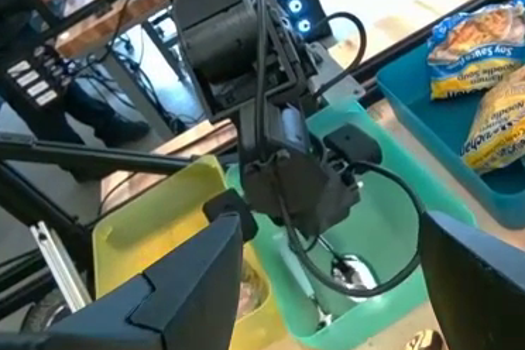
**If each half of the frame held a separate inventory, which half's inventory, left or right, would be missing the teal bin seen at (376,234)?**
left

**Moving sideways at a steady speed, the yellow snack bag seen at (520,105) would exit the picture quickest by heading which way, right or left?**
right

